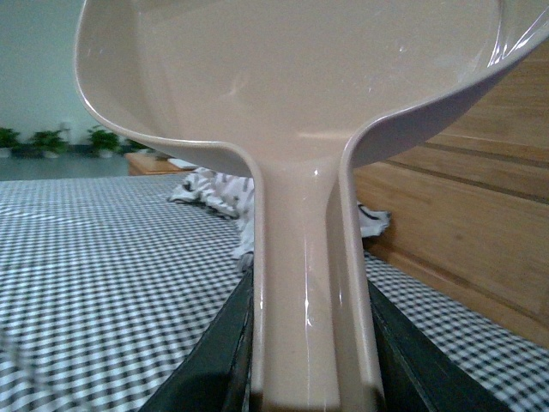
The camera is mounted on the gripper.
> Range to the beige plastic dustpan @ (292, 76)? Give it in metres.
0.181 metres.
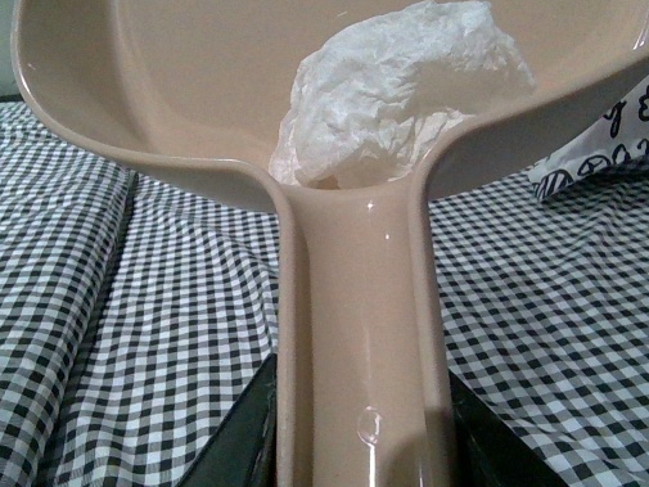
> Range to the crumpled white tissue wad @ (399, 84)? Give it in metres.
0.133 metres.
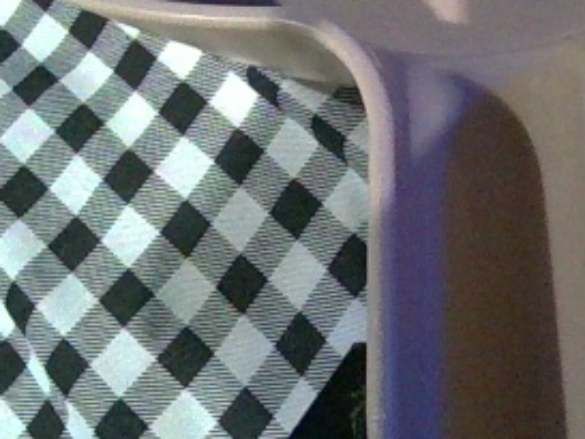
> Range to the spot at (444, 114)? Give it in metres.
0.104 metres.
